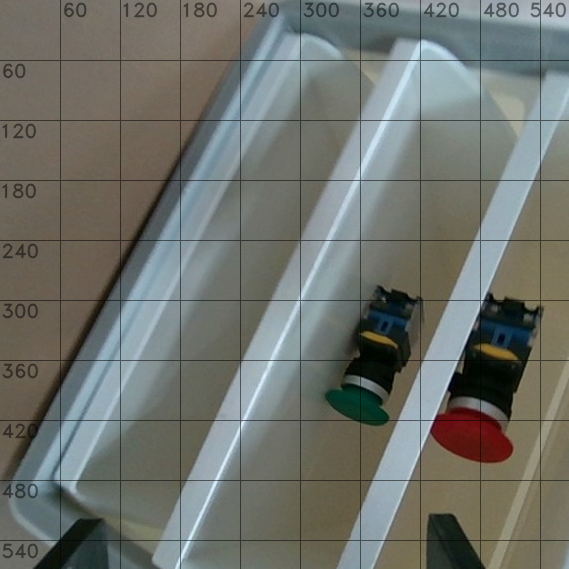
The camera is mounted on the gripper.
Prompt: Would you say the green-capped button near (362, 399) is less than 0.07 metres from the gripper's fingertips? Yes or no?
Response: No

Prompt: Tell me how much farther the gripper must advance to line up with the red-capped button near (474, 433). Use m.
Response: Approx. 0.078 metres

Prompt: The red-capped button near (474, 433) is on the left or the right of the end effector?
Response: Right

